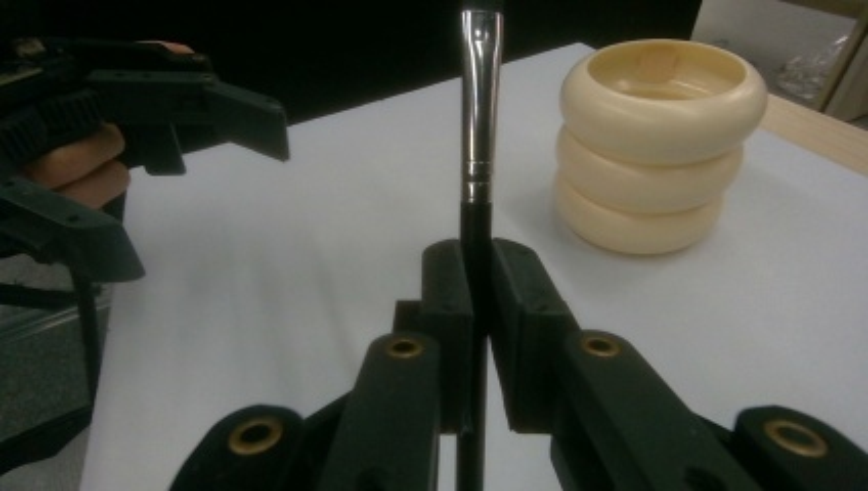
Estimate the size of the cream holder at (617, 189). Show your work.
Physical size ≈ 12.8 cm
Edge pixels: (651, 252), (668, 40)
Size in the image = √((668 − 651)² + (252 − 40)²) = 213 px
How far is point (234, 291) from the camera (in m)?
0.29
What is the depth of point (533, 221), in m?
0.31
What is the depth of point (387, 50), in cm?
86.9
